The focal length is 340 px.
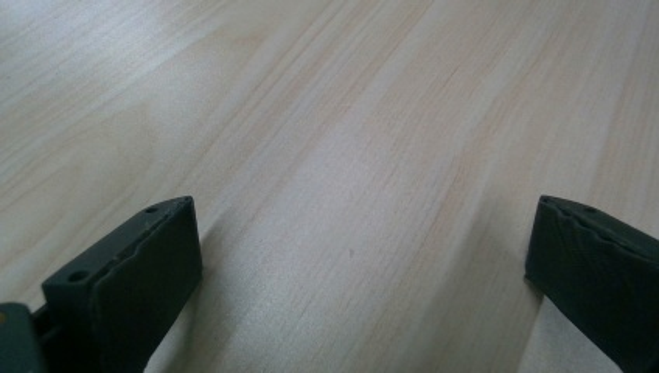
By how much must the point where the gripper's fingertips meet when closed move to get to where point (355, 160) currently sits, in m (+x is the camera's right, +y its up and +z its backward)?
(-0.001, 0.016, -0.001)

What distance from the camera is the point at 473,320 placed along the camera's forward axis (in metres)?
0.092

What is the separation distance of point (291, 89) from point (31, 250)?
0.322ft

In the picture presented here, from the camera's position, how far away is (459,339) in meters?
0.090

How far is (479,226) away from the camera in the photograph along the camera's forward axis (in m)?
0.104

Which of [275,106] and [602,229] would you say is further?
[275,106]

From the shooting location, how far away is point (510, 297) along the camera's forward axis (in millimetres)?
94

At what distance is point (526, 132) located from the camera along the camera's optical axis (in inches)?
4.69

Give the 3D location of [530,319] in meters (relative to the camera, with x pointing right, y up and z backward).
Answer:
(0.055, -0.036, -0.092)

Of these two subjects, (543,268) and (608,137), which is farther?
(608,137)

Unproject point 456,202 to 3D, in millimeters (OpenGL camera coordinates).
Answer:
(40, -5, -107)

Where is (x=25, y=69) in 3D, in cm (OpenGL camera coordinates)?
(-12.1, 4.7, -13.3)

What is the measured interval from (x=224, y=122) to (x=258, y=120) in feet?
0.040

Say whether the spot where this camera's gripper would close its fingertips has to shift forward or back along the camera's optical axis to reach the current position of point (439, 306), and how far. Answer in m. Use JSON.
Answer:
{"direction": "back", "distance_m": 0.020}

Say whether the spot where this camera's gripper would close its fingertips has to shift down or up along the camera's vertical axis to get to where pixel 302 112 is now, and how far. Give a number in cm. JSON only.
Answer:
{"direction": "up", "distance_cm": 3.5}

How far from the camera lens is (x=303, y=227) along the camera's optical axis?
0.341 feet

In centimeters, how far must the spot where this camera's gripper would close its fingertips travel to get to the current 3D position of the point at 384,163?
1.8

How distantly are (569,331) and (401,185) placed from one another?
61 mm

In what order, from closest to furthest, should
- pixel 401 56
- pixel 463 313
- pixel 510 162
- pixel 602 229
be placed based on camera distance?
1. pixel 602 229
2. pixel 463 313
3. pixel 510 162
4. pixel 401 56

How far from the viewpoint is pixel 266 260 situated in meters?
0.100

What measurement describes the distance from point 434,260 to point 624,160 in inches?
3.04

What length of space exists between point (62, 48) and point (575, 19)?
0.218 m

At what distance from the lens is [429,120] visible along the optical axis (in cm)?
12.2

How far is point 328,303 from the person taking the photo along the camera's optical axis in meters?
0.094

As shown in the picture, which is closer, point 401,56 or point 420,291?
point 420,291

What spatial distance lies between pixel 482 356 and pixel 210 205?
0.089 m

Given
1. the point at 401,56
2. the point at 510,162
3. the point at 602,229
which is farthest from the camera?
the point at 401,56
